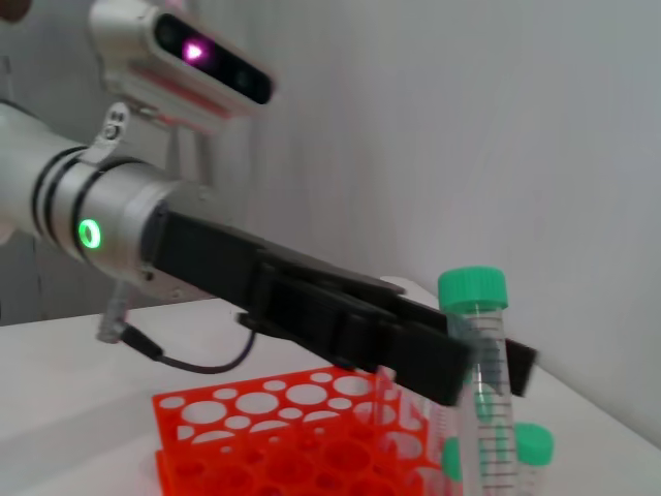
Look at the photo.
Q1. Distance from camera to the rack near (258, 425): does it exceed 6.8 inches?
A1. yes

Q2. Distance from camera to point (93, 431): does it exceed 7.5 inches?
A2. yes

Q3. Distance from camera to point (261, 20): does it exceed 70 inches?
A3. no

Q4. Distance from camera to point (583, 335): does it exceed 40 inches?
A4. no

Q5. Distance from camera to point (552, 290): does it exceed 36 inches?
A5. no

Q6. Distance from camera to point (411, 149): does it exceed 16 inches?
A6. yes

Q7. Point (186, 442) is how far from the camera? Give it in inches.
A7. about 15.7 inches

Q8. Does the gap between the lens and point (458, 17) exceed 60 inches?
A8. no

